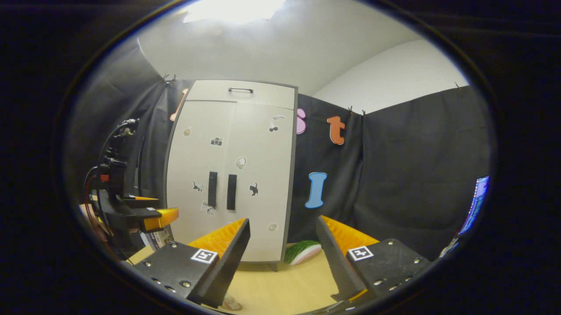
Query: Say how much deeper the surface at (380, 104) sits than the surface at (194, 218). Report lengths in centimetres. Answer in a sentence.
Result: The front-to-back separation from the surface at (194, 218) back to the surface at (380, 104) is 68.2 cm.
Query: Say the depth of the cabinet at (228, 148). Report lengths in centimetres. Answer in a sentence.
Result: Seen from the camera, the cabinet at (228, 148) lies at a depth of 50.3 cm.
Query: Tell which is farther away: the surface at (285, 125) or the surface at (188, 170). Answer in a sentence.
Result: Out of the surface at (285, 125) and the surface at (188, 170), the one further from the camera is the surface at (285, 125).
